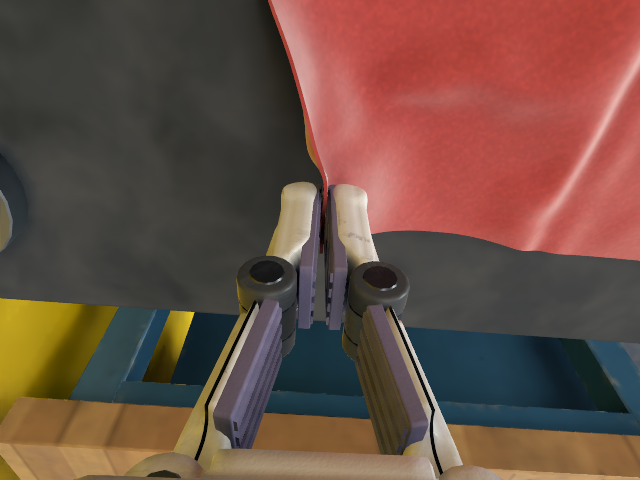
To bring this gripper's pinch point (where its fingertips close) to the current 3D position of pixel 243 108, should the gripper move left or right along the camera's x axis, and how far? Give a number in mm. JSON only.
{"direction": "left", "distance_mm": 32}

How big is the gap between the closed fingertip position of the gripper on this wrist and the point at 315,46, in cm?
6.5

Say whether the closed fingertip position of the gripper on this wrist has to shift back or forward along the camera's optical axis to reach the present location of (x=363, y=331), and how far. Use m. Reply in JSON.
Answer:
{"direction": "back", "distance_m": 0.037}

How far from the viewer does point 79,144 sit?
0.591 ft

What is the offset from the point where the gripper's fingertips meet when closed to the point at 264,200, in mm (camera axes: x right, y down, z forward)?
(-27, -18, 59)

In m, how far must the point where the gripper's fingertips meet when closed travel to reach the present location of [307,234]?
0.02

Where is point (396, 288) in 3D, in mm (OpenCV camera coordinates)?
(18, 12, 100)

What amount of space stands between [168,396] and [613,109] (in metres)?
0.46

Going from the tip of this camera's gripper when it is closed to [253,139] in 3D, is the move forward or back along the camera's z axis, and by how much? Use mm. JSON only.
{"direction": "forward", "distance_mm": 41}

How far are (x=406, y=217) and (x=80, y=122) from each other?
14.7 cm

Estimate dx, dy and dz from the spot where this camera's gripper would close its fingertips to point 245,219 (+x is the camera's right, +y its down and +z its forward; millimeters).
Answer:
(-37, -9, 66)

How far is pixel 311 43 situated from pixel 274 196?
7.4cm

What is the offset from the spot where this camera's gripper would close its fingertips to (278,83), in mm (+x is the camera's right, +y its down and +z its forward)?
(-17, -60, 26)

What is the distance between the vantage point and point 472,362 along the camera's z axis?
2.058ft

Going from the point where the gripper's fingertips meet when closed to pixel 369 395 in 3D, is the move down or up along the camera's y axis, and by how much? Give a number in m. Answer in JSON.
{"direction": "down", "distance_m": 0.038}

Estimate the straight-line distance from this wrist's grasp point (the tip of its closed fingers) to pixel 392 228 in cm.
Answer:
6.2

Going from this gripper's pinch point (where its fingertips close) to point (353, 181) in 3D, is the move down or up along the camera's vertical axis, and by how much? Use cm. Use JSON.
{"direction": "up", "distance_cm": 2.1}

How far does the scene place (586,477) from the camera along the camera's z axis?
38.8 centimetres

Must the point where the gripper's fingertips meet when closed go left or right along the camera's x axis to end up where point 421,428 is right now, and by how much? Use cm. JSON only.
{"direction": "right", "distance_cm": 1.7}

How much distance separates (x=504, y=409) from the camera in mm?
469
